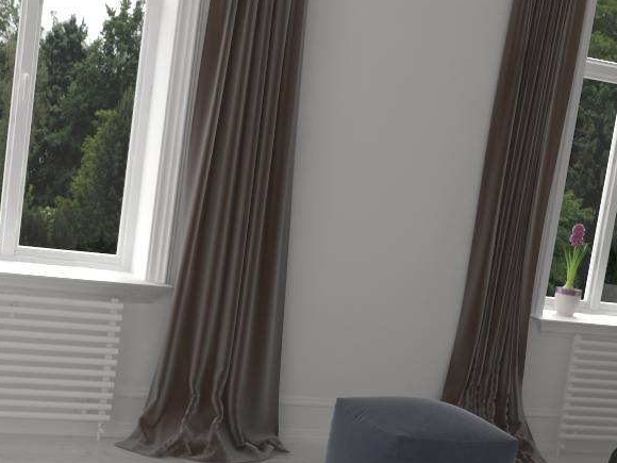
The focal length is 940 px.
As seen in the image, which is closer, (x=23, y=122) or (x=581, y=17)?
(x=23, y=122)

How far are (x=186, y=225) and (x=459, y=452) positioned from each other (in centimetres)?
142

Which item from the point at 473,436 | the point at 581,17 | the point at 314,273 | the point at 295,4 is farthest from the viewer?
the point at 581,17

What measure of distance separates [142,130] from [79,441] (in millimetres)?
1400

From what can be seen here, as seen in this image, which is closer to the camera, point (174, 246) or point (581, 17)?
point (174, 246)

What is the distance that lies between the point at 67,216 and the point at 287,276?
1022 mm

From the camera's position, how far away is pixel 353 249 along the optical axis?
4.33 metres

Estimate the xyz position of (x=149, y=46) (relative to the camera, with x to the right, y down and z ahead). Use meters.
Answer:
(-0.71, -0.82, 4.19)

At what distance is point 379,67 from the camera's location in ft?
14.1

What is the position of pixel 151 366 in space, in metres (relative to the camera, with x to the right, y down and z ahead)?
(-0.68, 0.58, 4.01)

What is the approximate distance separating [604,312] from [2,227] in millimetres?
3261

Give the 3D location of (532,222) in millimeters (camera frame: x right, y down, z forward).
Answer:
(1057, -36, 4614)

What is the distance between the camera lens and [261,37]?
12.9ft

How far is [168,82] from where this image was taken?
13.0 ft

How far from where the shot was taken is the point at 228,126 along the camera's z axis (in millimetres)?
3917

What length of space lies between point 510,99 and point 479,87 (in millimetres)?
149

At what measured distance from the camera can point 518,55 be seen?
4.48m

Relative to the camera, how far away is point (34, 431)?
3.82 m

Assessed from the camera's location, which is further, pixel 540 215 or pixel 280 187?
pixel 540 215

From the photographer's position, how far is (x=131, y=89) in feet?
13.8

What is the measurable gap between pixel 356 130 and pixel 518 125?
800 mm

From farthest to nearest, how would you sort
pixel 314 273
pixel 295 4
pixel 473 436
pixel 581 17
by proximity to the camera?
pixel 581 17 > pixel 314 273 > pixel 295 4 > pixel 473 436

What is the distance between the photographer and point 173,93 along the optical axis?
396 cm
